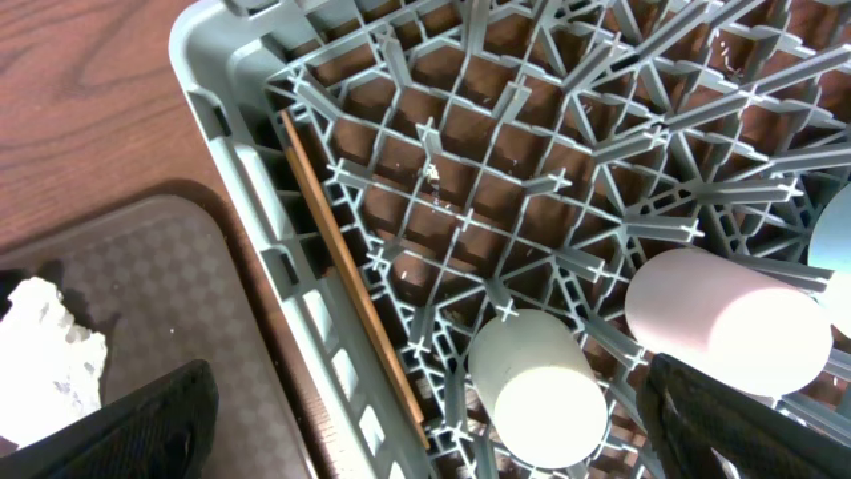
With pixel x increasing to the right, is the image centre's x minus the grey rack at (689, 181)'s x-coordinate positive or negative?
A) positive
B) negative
B) negative
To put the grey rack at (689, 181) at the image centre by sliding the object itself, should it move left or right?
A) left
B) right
A) left
